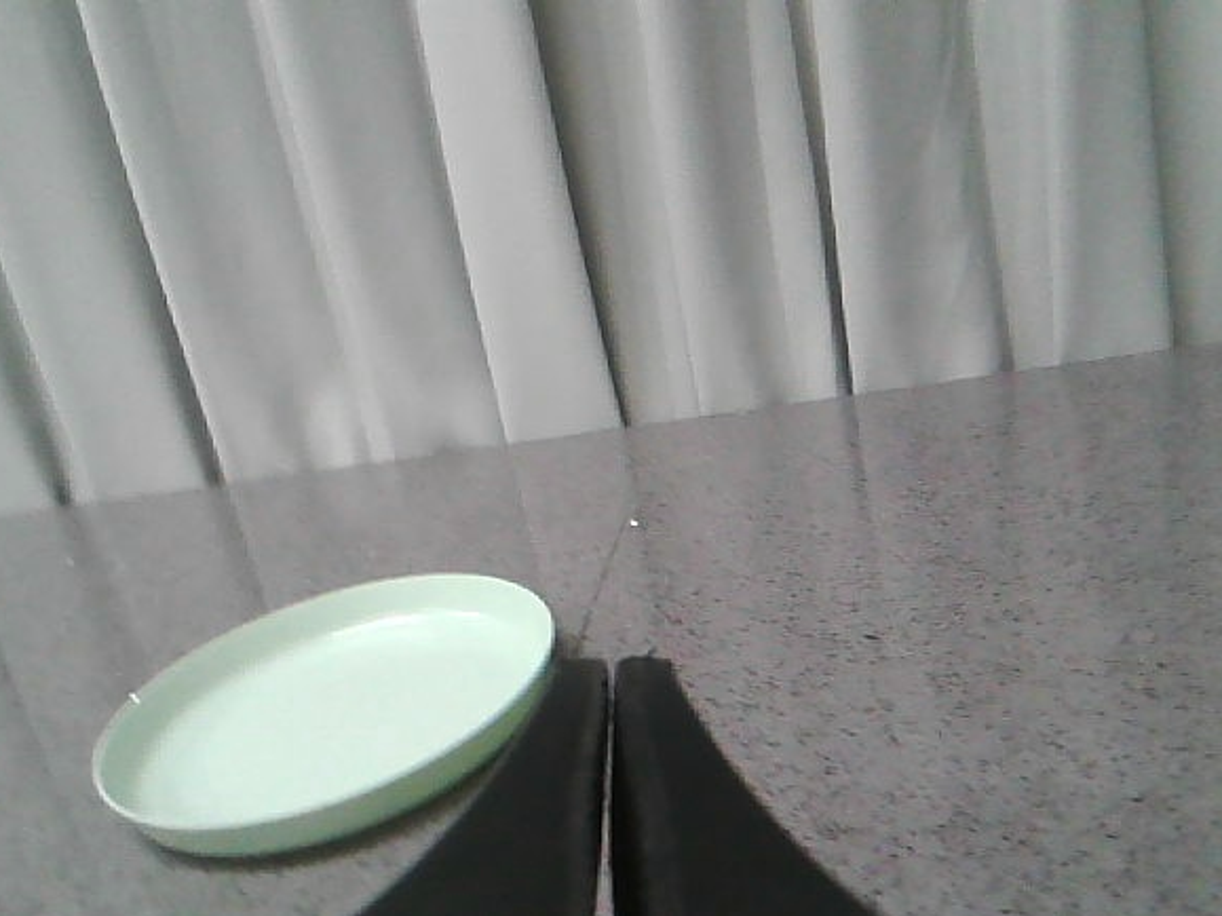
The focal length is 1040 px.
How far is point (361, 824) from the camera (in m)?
0.357
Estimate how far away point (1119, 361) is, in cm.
72.1
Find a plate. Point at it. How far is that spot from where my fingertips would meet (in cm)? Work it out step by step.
Where the fingertips would meet: pixel (613, 730), depth ≈ 12.0 cm
Plate: pixel (330, 710), depth ≈ 44.6 cm
Ahead = object depth − fingertip depth = 44.6 − 12.0 = 32.6 cm
Right of the fingertips ≈ -12.0 cm
Down from the fingertips ≈ 7.3 cm
Total distance = √(ahead² + right² + down²) = √(32.6² + (-12.0)² + 7.3²) = 35.5 cm
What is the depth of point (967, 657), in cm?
38.5
